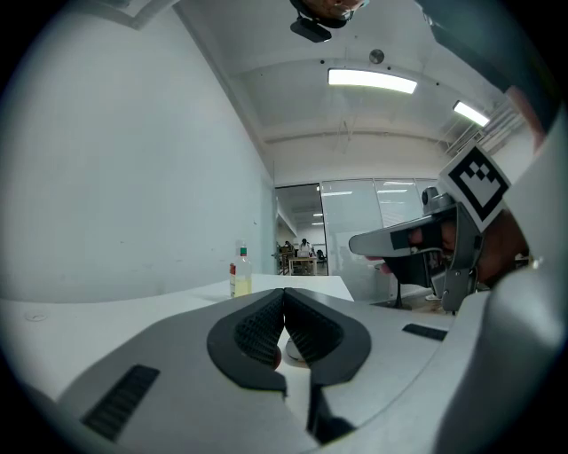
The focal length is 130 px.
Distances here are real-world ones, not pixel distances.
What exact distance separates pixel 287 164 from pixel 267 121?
896mm

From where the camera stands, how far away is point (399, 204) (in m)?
2.08

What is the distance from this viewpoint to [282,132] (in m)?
2.34

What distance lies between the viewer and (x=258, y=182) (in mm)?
1736

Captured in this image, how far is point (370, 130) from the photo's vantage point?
2.15 metres

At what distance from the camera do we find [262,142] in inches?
95.99

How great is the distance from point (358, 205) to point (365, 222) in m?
0.33

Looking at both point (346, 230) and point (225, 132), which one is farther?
point (346, 230)

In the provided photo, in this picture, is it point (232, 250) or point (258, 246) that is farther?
point (258, 246)

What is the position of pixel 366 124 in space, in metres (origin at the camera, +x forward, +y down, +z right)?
(2.067, -2.031, 1.667)

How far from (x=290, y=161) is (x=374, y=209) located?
184.7 centimetres

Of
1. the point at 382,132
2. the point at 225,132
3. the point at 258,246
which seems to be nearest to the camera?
the point at 225,132

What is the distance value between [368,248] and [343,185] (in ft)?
8.39

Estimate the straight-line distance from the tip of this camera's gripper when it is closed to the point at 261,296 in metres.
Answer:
0.03

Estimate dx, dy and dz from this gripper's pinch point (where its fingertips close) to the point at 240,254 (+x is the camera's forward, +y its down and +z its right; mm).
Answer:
(296, 41, -141)

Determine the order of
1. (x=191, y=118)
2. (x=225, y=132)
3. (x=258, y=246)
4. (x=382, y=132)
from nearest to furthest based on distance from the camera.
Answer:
(x=191, y=118) → (x=225, y=132) → (x=258, y=246) → (x=382, y=132)

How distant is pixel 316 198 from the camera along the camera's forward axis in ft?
9.15

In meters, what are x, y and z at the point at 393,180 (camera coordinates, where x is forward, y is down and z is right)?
(2.152, -0.892, 2.193)

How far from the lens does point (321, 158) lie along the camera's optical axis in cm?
242.5

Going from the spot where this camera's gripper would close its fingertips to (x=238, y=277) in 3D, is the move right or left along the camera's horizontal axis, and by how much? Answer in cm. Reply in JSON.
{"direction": "left", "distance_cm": 14.5}

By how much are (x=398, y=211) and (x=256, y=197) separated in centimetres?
253.7

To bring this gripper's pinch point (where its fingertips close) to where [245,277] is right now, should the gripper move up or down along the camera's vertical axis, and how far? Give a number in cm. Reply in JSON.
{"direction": "down", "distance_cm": 11.3}

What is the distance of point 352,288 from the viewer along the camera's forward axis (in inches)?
80.30

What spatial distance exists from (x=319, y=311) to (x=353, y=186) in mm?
2682

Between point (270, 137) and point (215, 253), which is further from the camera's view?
point (270, 137)

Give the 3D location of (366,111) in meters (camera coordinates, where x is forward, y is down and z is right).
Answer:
(1.768, -2.090, 1.531)

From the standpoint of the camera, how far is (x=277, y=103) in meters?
1.70
